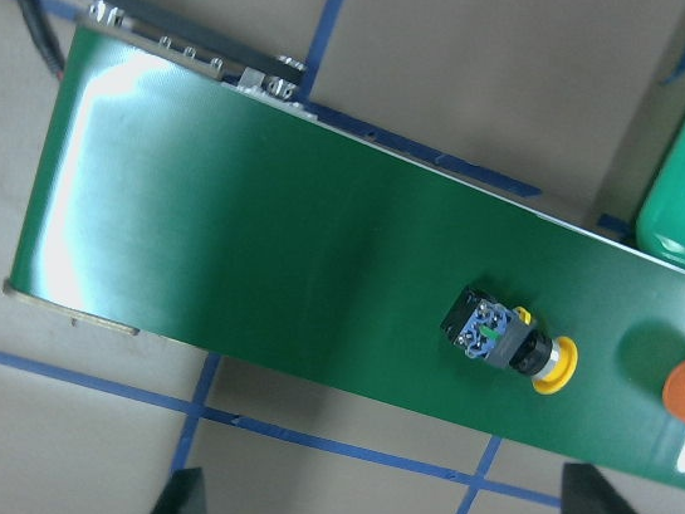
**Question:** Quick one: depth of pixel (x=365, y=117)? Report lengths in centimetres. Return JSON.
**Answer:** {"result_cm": 40.5}

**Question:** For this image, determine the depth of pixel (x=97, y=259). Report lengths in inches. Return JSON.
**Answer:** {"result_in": 13.2}

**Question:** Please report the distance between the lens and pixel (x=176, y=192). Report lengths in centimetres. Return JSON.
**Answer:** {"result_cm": 33.1}

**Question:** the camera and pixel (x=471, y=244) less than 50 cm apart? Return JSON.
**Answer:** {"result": true}

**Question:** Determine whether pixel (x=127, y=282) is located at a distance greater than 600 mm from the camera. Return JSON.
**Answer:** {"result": false}

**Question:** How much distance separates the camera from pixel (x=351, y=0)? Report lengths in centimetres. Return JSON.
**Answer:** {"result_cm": 38.5}

